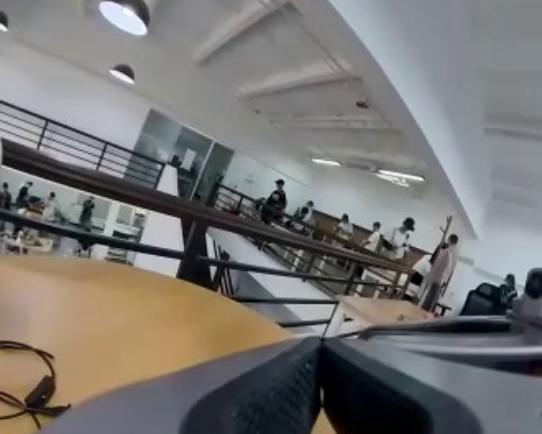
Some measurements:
* **the spot at pixel (x=326, y=148) distance from lens (m):** 6.02
* **distance camera to the spot at pixel (x=105, y=242) (m):** 0.88
* **depth to the spot at pixel (x=496, y=142) (m):** 2.88
